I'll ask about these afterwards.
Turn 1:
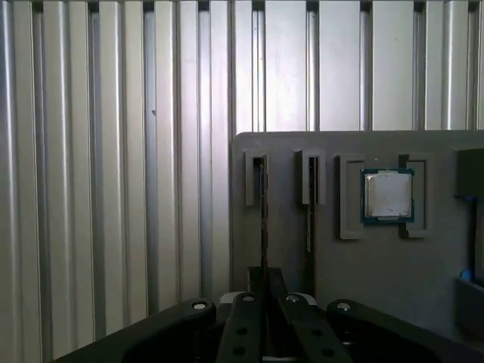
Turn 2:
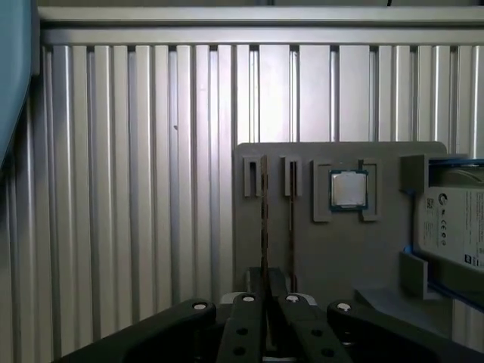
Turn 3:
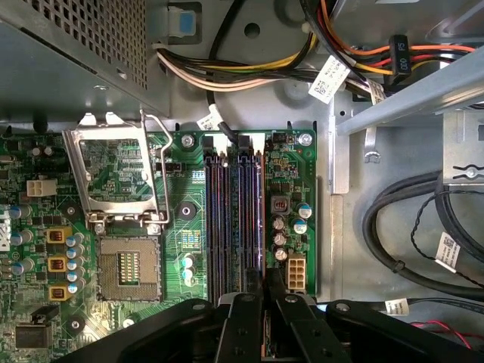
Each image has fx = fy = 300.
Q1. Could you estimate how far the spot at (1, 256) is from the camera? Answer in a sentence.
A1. The camera is 0.194 meters from the spot at (1, 256).

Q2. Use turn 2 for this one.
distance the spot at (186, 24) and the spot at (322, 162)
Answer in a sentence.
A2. My estimate is 0.188 meters.

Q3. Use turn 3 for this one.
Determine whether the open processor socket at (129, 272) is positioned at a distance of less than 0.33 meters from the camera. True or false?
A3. True

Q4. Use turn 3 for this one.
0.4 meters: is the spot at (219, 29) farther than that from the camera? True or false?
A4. False

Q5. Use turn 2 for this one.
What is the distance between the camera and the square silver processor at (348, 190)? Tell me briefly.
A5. Somewhere near 0.275 meters.

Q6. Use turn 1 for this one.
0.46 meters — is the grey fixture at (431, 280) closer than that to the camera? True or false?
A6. True

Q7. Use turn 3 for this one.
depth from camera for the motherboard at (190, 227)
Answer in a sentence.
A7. It's roughly 0.188 meters from the lens.

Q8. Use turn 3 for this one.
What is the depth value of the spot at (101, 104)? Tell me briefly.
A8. 0.143 meters from the camera.

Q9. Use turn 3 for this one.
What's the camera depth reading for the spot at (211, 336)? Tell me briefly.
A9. Around 0.102 meters.

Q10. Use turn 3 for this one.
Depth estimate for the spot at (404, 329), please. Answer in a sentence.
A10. The spot at (404, 329) sits about 0.089 meters away.

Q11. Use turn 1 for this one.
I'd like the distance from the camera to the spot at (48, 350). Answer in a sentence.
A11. I'd estimate 0.220 meters.

